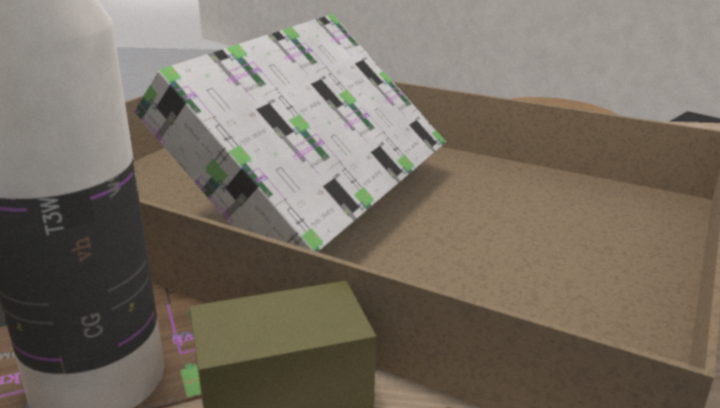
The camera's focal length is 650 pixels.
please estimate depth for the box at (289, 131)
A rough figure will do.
roughly 22 inches
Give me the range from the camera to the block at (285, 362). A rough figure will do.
roughly 14 inches
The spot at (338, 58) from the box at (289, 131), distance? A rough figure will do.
roughly 6 inches
